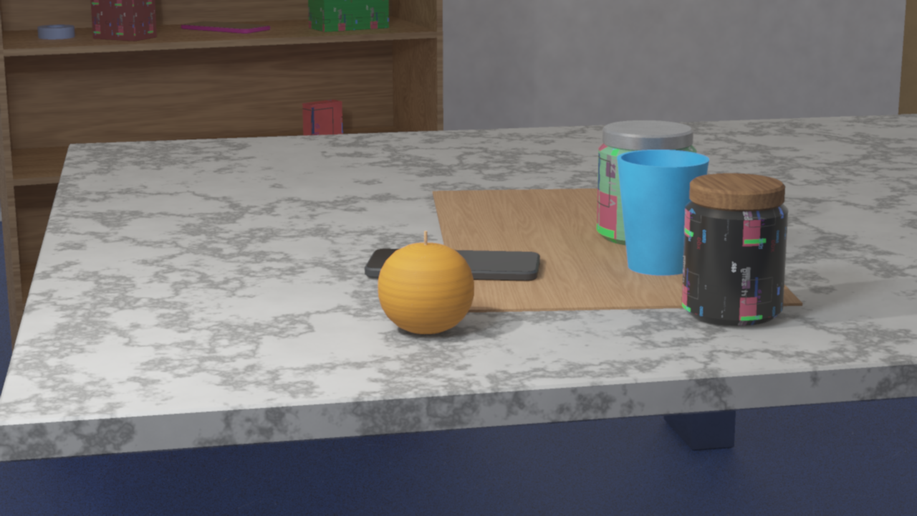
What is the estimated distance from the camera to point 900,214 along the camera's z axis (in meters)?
1.52

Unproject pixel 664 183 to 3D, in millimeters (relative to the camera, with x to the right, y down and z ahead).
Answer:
(167, -60, 1266)

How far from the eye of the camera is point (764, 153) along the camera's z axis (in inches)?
71.83

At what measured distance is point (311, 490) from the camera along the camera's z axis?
2.52 m

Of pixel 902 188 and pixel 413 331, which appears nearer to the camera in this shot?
pixel 413 331

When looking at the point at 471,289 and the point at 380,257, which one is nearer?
the point at 471,289

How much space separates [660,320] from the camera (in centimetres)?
118.0

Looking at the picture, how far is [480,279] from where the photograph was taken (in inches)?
50.48

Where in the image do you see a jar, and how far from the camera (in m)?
(734, 249), 1.139 m

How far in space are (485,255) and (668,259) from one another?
0.508ft

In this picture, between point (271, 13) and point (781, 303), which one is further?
point (271, 13)

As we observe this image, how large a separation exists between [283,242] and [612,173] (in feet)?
0.99

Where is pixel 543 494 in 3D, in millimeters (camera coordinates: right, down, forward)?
(136, 379, 2507)

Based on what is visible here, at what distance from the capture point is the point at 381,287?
3.717 feet

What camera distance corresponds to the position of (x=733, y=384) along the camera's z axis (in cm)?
106.4

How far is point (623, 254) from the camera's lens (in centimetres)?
136.2

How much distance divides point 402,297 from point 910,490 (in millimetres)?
1634

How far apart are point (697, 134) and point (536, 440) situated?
93.5 centimetres
